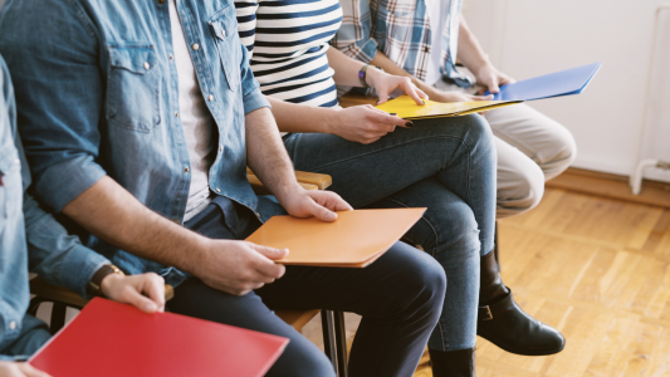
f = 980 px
Which is nearest the camera out of the black ankle boot at (510, 318) and the beige trousers?
Answer: The black ankle boot is nearer.
Which is nearest the camera out of the shirt cuff at (67, 181) and the blue folder at (549, 84)?
Answer: The shirt cuff is nearer.
Which is nearest the camera out of pixel (218, 207) and pixel (73, 272)?
Answer: Pixel (73, 272) is nearer.
Is it pixel (644, 194) or pixel (160, 192) that's closer to the camera?
Answer: Pixel (160, 192), by the look of it.
how far the beige trousers at (524, 153) from the blue folder at (549, 84)
Answer: Estimated: 0.36 m.
From the camera, how far is the orange folder at (337, 236)?
Answer: It's about 1.54 m away.
Depth of the sleeve at (58, 250) from the viewer?
Answer: The sleeve at (58, 250) sits about 1.43 m away.
how far away is the shirt cuff at (67, 181) from the black ankle boot at (510, 318)
Answer: Close to 0.91 m.
